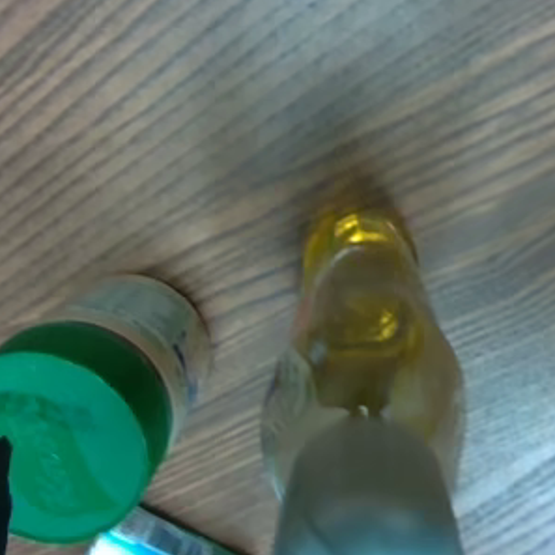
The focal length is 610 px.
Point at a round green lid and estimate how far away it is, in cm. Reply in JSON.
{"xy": [66, 393], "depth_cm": 17.6}
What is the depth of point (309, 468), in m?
0.105
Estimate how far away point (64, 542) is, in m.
0.189
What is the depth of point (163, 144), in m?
0.244
